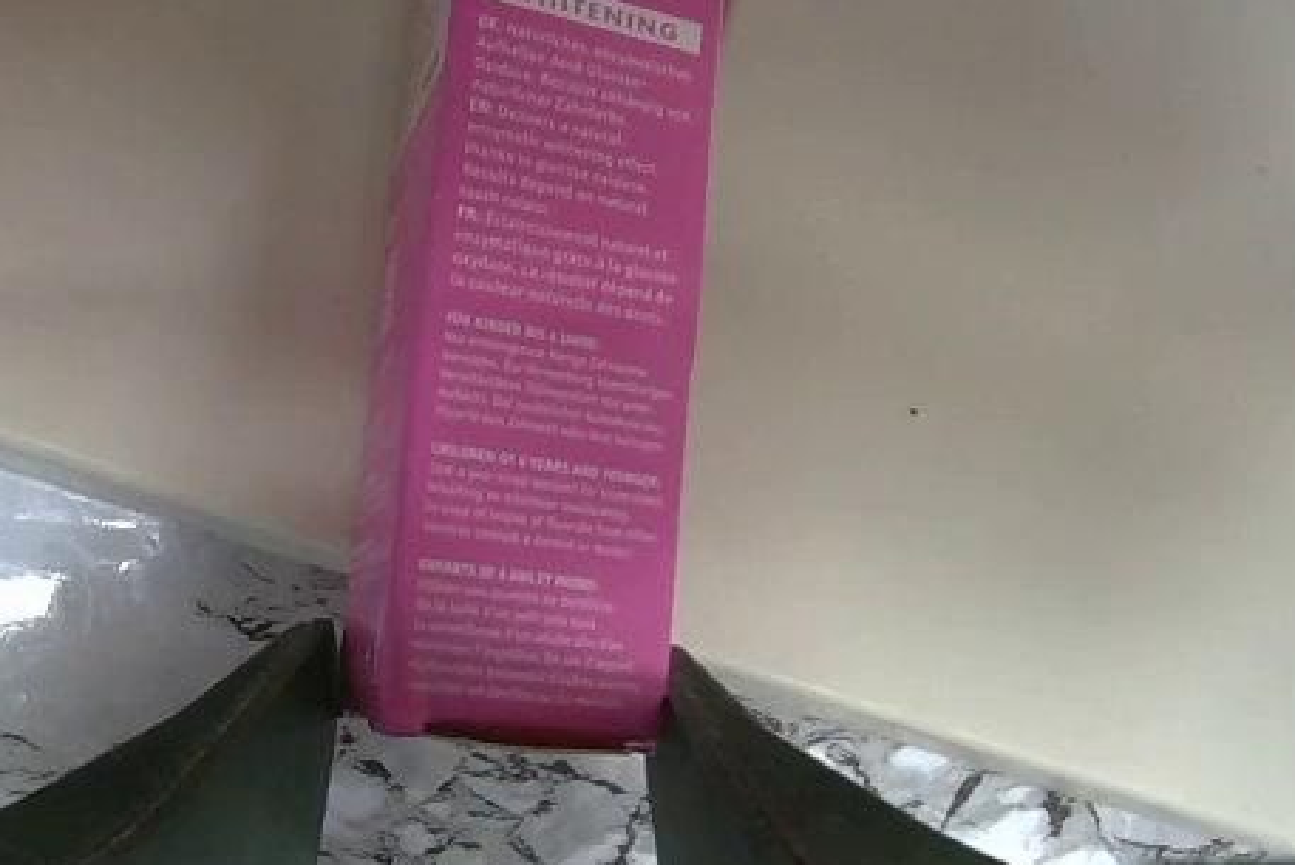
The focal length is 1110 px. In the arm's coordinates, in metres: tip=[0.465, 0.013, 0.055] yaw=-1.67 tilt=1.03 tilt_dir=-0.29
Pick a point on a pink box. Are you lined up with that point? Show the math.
Pink box: at (525, 458)
Where the gripper would land if it went straight down: (481, 669)
Offset right in the picture ≈ 0.000 m
Offset up in the picture ≈ 0.024 m
Picture right, in the arm's axes = (cos(yaw), sin(yaw)) = (cos(-1.67), sin(-1.67)) = (-0.099, -0.995)
Picture up, in the arm's axes = (-sin(yaw), cos(yaw)) = (0.995, -0.099)
Move = offset right · picture right + offset up · picture up = 0.000 · (-0.099, -0.995) + 0.024 · (0.995, -0.099) = (0.024, -0.002) m
Goal = tip + move = (0.465, 0.013) + (0.024, -0.002) = (0.489, 0.011) m
Length of the move = √(0.024² + (-0.002)²) = 0.024 m
Lined up (within 0.02 m)? 0.024 ≥ 0.02, so no
